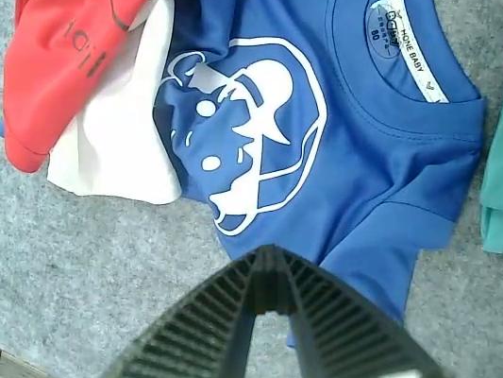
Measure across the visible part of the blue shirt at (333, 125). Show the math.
Actual size ≈ 18.9 cm
Opposite edges: (156, 100), (480, 147)
Apparent size = √((480 − 156)² + (147 − 100)²) = 327 px
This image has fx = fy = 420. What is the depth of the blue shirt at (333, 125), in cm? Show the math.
Depth = focal length × actual size ÷ apparent size = 420 × 18.9 ÷ 327 = 24.3 cm
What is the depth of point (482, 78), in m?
0.25
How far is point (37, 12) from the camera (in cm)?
26.3
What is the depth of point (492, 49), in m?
0.25
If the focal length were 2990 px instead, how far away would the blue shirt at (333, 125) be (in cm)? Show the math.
Depth = focal length × actual size ÷ apparent size = 2990 × 18.9 ÷ 327 = 172.8 cm
